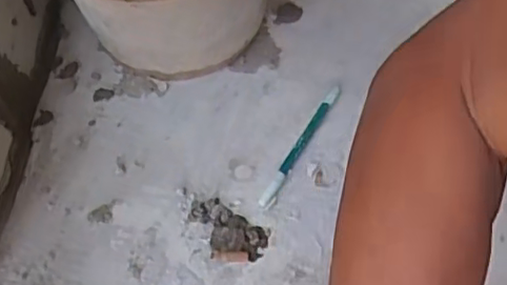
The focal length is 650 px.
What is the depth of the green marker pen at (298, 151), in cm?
63.1
